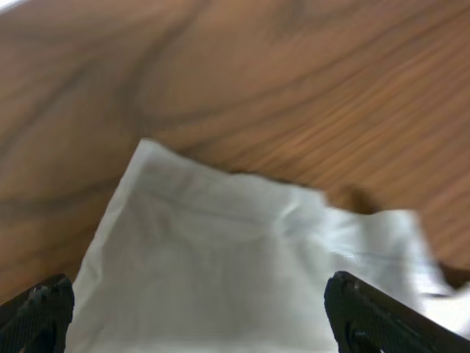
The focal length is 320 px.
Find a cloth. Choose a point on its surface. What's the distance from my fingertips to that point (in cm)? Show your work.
Where the fingertips would meet: pixel (196, 289), depth ≈ 9.5 cm
Cloth: pixel (220, 248), depth ≈ 13.8 cm
Forward = object depth - fingertip depth = 13.8 - 9.5 = 4.3 cm
Right of the fingertips ≈ 1.0 cm
Down from the fingertips ≈ -0.3 cm
Total distance = √(forward² + right² + down²) = √(4.3² + 1.0² + (-0.3)²) = 4.4 cm
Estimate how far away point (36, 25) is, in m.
0.177
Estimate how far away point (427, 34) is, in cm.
16.8
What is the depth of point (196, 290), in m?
0.133
